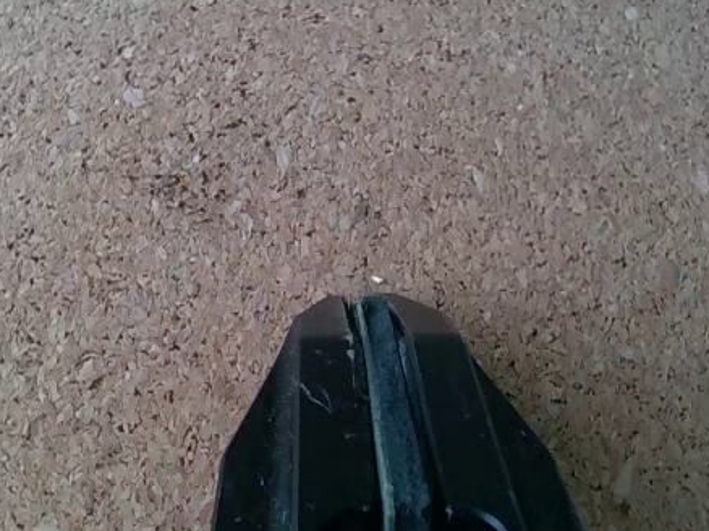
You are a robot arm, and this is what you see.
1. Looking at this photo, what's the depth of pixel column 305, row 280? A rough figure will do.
About 110 millimetres.
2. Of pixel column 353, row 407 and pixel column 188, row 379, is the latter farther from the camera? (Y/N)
Y
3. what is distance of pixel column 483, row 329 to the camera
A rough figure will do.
Roughly 108 millimetres from the viewpoint.
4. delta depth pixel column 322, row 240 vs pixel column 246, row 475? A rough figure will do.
About 48 millimetres.
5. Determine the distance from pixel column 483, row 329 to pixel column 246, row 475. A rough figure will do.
About 55 millimetres apart.
